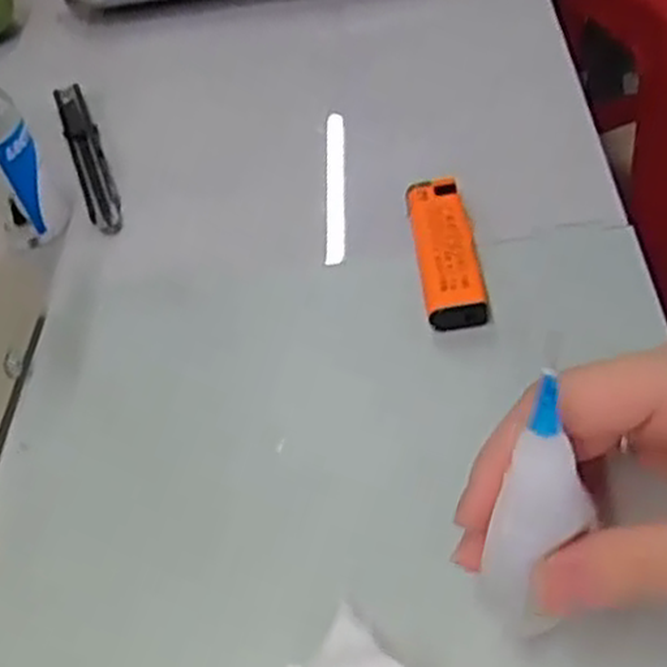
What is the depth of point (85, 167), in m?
0.464
